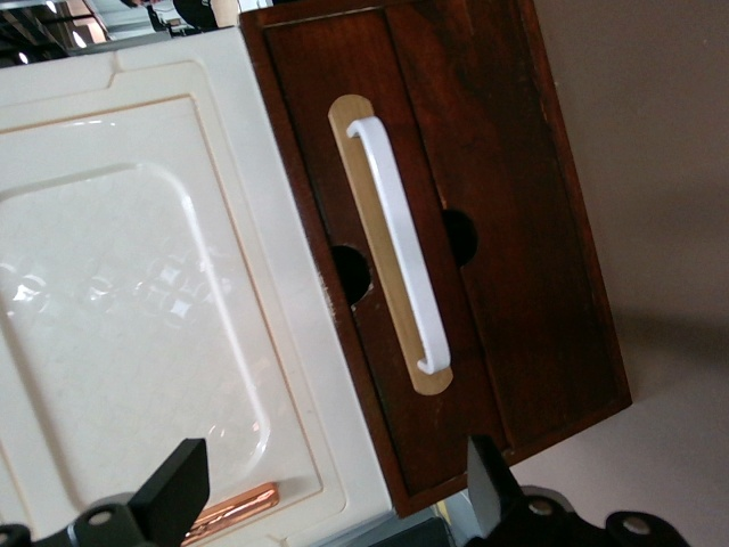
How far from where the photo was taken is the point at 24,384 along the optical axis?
24.6 centimetres

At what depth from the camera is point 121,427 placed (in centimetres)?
26.2

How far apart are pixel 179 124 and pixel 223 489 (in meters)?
0.227

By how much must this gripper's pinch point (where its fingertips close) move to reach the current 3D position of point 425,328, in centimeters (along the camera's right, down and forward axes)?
(4.7, -2.3, 10.4)

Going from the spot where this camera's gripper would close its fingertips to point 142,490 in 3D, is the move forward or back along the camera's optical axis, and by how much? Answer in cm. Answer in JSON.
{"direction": "back", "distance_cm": 5.0}

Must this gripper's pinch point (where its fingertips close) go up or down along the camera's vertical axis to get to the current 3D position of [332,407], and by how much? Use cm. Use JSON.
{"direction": "down", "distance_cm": 3.2}

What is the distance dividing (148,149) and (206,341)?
0.118 m

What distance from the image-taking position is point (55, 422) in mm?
252

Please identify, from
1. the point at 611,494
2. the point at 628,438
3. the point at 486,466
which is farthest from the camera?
the point at 611,494

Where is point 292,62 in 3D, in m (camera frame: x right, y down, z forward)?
(-0.047, -0.135, 0.272)

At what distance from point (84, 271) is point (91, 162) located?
6.2cm

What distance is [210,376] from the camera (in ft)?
0.897

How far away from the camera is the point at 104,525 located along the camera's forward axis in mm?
98

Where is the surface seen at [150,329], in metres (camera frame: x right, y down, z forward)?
(-0.130, 0.030, 0.263)

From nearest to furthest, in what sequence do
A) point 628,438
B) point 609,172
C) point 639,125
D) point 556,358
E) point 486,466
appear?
point 486,466 → point 639,125 → point 609,172 → point 556,358 → point 628,438

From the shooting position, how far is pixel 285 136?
0.894ft

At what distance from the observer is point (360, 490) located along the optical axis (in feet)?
0.988

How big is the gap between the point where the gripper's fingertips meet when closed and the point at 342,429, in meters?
0.141

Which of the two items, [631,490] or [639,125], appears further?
[631,490]

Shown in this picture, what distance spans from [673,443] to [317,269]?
0.920ft

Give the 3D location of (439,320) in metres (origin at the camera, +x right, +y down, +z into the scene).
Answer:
(0.043, 0.025, 0.269)

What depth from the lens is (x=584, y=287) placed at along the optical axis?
0.329 meters

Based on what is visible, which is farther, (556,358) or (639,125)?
(556,358)

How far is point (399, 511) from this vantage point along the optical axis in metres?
0.296

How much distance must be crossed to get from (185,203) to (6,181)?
0.091 metres

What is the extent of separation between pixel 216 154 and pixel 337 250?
3.69 inches

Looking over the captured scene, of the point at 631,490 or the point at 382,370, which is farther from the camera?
the point at 631,490
